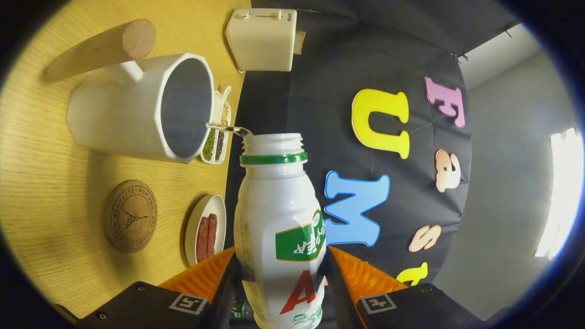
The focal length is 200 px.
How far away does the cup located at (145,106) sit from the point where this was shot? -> I'd say 92 mm.
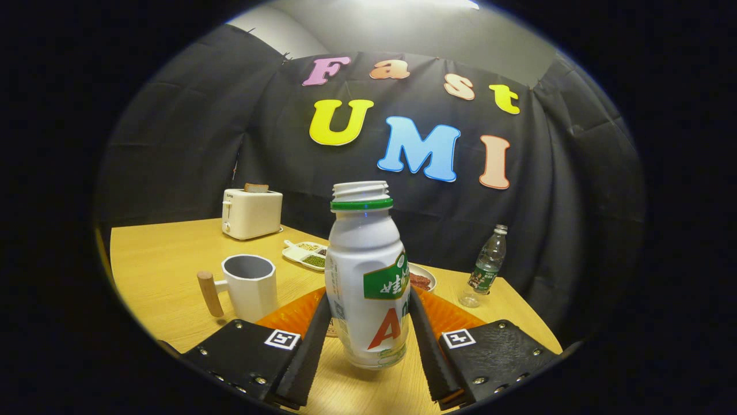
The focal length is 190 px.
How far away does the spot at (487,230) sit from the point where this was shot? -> I'd say 770 mm.
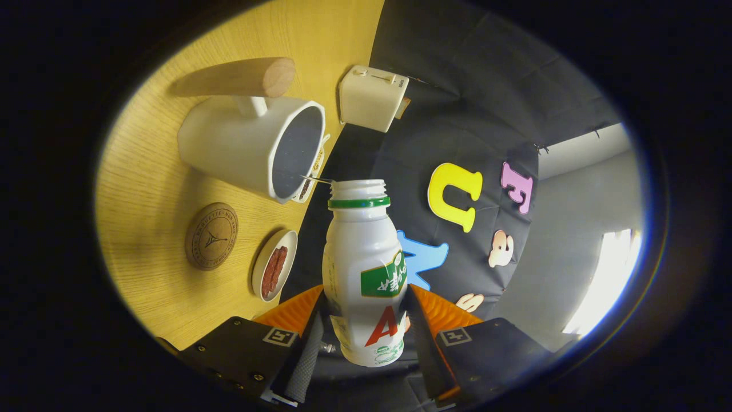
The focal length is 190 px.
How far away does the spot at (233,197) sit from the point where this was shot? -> I'd say 210 mm.
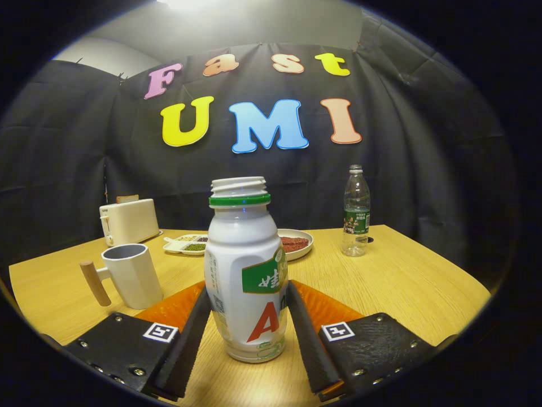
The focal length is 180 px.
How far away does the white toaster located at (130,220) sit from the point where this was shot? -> I'd say 559 mm.
